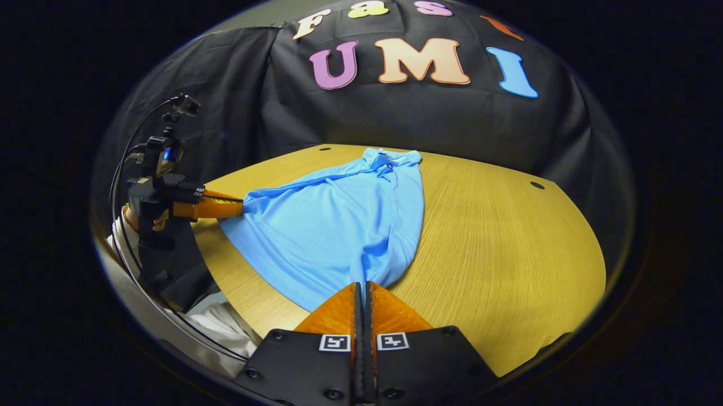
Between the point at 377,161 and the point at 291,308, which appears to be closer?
the point at 291,308

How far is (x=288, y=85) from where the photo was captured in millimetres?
742

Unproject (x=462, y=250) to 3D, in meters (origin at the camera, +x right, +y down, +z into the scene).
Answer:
(0.126, 0.061, 0.198)

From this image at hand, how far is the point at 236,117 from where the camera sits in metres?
0.682

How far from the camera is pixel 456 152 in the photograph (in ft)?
2.012

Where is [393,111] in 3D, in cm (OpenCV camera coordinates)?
(12.8, -44.8, 64.1)

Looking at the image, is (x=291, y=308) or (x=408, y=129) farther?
(x=408, y=129)

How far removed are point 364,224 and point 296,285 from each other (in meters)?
0.132

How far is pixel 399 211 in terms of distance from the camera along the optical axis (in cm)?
27.5

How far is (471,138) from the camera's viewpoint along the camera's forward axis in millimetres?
547

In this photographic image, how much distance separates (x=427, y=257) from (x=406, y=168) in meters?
0.310

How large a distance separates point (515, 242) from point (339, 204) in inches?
11.59

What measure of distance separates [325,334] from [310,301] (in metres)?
0.085

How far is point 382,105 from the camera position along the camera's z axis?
643 mm

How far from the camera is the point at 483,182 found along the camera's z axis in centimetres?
39.2

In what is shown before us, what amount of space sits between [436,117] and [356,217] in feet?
1.935

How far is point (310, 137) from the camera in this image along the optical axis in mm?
897

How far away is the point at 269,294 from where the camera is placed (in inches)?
5.90

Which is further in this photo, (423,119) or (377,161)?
(423,119)

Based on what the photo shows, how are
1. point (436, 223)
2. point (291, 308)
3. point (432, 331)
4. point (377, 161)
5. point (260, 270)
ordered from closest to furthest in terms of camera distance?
1. point (432, 331)
2. point (291, 308)
3. point (260, 270)
4. point (436, 223)
5. point (377, 161)

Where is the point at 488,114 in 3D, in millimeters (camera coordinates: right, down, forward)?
(459, -386, 450)

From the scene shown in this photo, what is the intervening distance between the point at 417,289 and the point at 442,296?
0.027m

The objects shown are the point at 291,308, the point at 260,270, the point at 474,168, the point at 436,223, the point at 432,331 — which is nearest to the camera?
the point at 432,331
